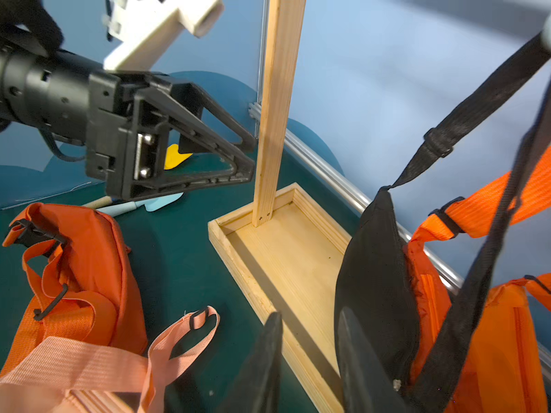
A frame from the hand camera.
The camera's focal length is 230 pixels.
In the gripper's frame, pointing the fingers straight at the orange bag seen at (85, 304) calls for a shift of 11.5 inches left and 6.5 inches down.
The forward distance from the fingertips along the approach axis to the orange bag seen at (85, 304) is 5.8 inches.
